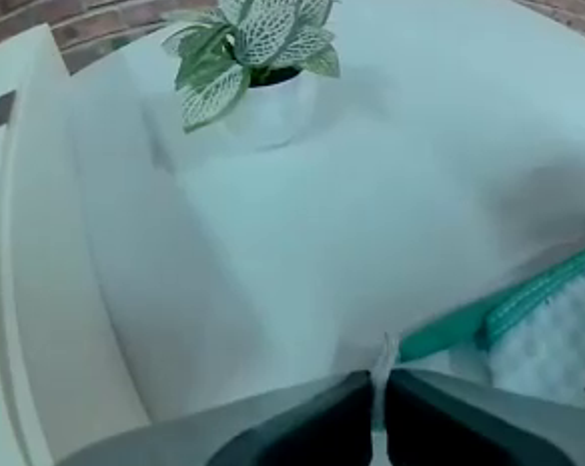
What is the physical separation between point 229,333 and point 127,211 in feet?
0.294

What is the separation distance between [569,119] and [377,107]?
187mm

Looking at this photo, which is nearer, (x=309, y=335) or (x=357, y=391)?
(x=357, y=391)

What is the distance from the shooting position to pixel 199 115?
0.130 metres

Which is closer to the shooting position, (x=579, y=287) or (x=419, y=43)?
(x=579, y=287)

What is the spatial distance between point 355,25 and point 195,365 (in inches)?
13.18

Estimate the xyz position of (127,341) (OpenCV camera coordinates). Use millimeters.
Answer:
(-71, 45, 124)

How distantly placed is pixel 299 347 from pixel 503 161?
0.553 ft

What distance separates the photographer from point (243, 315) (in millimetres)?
127

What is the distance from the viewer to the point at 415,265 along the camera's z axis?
0.430 ft

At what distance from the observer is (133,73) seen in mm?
246

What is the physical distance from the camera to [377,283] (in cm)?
12.9

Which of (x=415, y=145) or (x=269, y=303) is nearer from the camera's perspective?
(x=269, y=303)

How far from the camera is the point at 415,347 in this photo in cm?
11.3

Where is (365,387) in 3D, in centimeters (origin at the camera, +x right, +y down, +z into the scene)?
(2.3, 5.4, 9.7)

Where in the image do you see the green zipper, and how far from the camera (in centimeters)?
[531,295], 9.7 centimeters

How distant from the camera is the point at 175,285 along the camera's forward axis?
0.449 ft

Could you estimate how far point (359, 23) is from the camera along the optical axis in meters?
0.285
